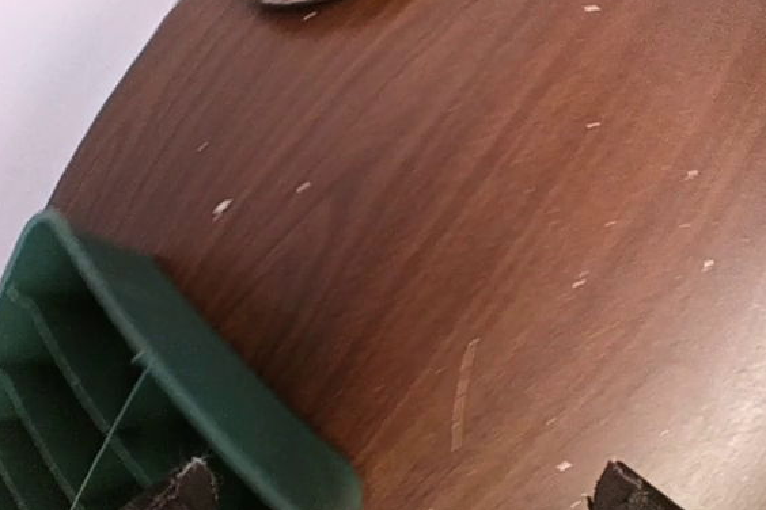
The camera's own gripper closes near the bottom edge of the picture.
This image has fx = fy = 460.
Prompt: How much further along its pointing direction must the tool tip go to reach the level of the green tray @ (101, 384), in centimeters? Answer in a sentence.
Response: Moving straight along its axis, the tool tip reaches the level of the green tray @ (101, 384) after 9.4 centimeters.

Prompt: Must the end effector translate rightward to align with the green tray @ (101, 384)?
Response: no

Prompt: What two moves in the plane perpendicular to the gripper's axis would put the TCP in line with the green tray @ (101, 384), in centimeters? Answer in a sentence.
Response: To line the gripper up with the green tray @ (101, 384) in its own frame, it should move 16.2 centimeters left and 5.9 centimeters down.

